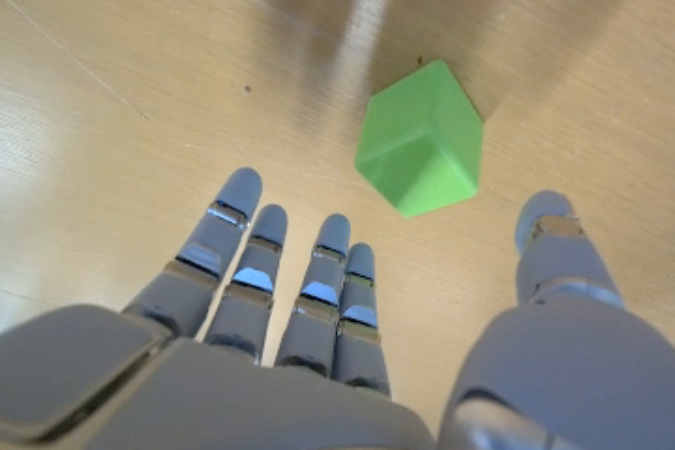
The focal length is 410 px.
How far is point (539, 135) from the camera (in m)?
0.201
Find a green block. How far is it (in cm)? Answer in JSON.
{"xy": [420, 145], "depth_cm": 16.4}
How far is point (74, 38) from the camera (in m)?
0.206
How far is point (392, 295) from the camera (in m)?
0.388
